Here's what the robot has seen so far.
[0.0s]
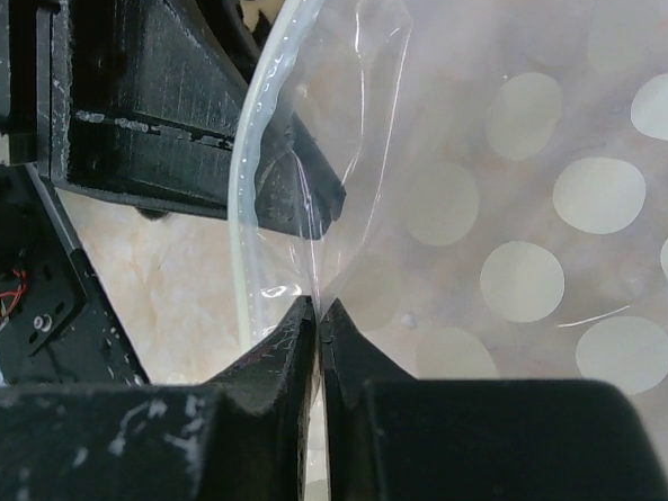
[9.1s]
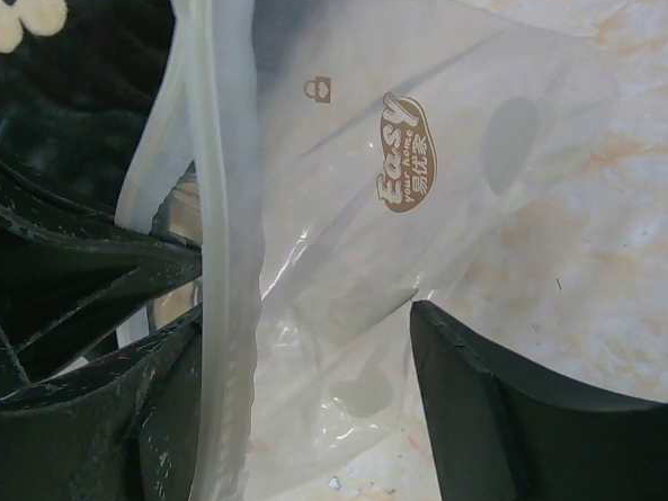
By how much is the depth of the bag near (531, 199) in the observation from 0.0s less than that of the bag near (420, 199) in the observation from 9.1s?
11.6cm

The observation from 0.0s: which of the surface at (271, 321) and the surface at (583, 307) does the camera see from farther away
the surface at (583, 307)

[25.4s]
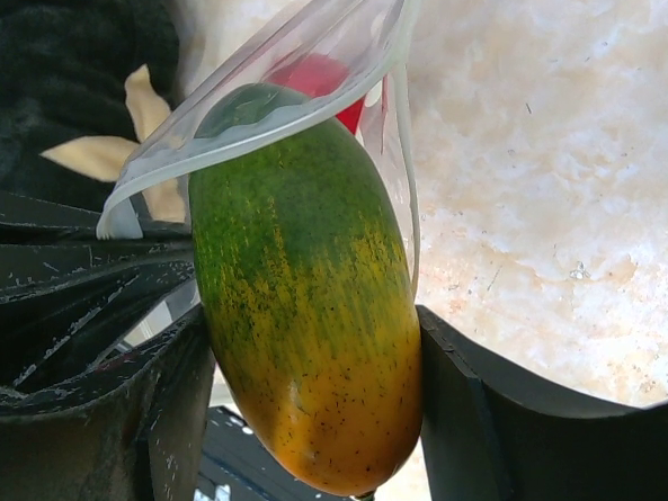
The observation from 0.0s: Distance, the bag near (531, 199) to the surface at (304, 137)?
around 12.8cm

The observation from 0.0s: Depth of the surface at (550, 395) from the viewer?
around 3.5cm

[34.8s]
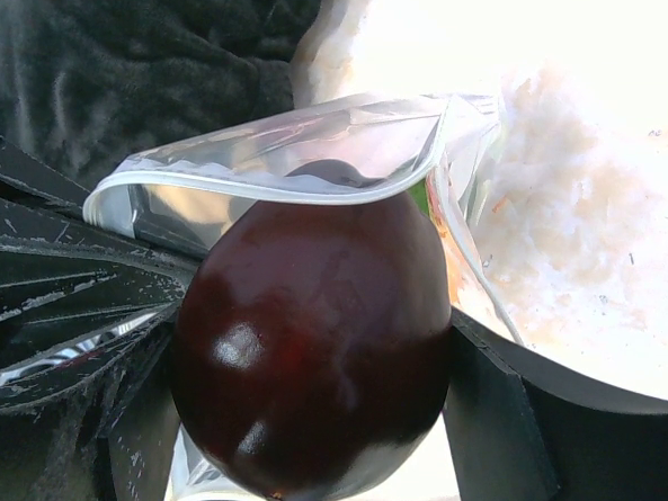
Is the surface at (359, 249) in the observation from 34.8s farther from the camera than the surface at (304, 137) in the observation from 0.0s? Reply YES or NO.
NO

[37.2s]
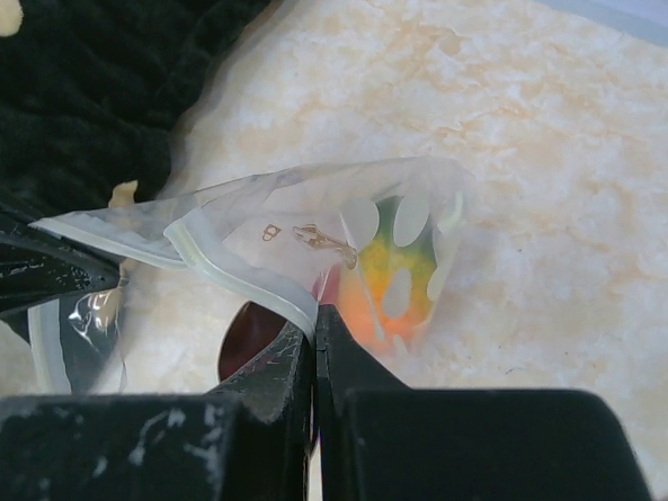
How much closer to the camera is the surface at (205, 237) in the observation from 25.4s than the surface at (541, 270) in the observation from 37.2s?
29.0cm

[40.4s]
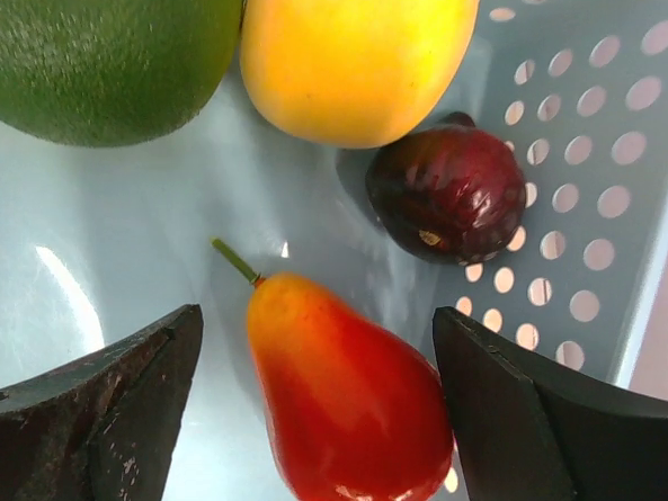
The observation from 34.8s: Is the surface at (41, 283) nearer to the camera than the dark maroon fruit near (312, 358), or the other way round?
the dark maroon fruit near (312, 358)

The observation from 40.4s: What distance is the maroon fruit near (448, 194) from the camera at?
around 12.7cm

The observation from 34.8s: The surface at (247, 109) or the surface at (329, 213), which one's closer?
the surface at (329, 213)

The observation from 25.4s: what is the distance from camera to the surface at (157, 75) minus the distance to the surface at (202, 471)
around -10.6cm

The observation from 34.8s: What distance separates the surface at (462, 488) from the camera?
around 11.6cm

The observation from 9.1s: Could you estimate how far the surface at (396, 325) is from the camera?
around 32.4cm

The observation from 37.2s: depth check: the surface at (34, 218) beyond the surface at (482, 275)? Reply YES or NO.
NO

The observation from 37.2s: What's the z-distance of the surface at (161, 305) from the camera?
around 47.6cm

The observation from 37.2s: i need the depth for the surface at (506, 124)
around 43.7cm

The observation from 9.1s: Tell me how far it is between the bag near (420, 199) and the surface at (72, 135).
around 28.6cm

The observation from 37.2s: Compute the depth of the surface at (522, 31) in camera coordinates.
around 45.5cm

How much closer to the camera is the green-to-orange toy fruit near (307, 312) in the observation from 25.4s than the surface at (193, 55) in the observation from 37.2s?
36.6cm

